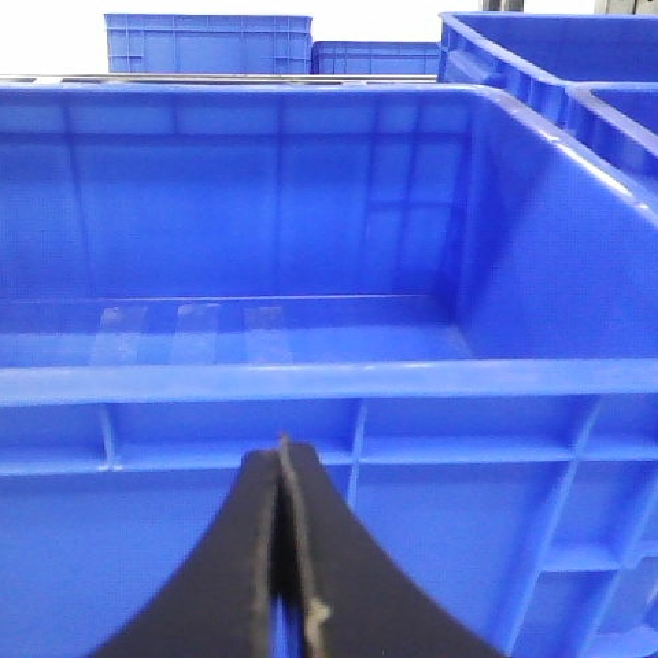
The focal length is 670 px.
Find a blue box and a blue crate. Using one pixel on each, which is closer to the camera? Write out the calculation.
Blue box: pixel (635, 54), depth: about 75.0 cm
Blue crate: pixel (144, 41), depth: about 141.4 cm
Comparison: 75.0 < 141.4
Closer: blue box
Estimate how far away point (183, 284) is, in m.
0.510
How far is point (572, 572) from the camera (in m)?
0.230
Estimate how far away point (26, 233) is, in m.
0.480
